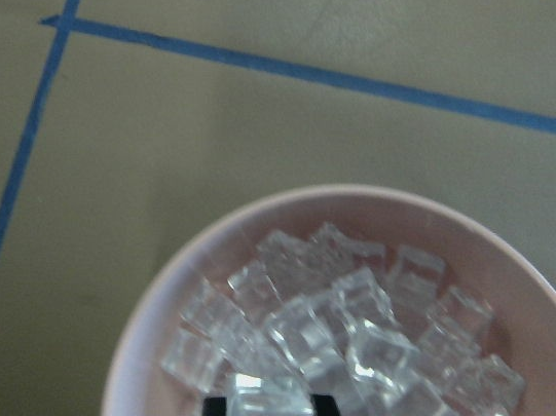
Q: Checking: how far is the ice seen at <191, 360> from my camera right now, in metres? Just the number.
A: 0.241
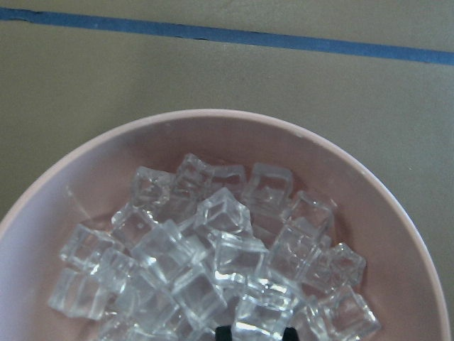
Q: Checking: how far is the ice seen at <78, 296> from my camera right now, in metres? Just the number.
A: 0.182
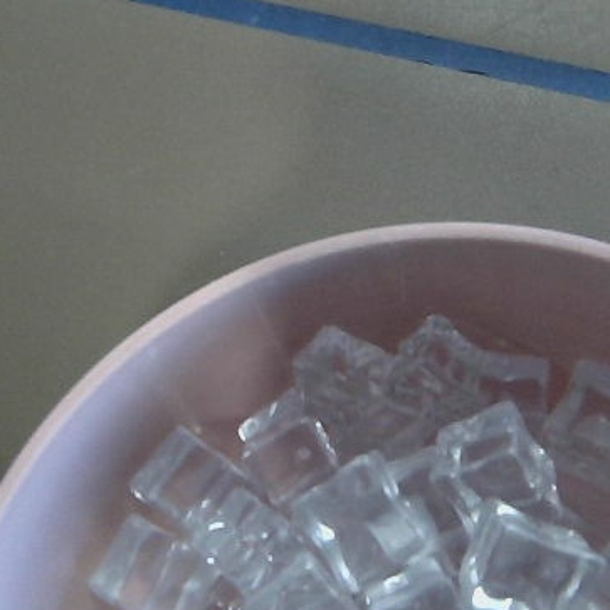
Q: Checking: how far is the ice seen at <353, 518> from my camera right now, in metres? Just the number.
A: 0.185
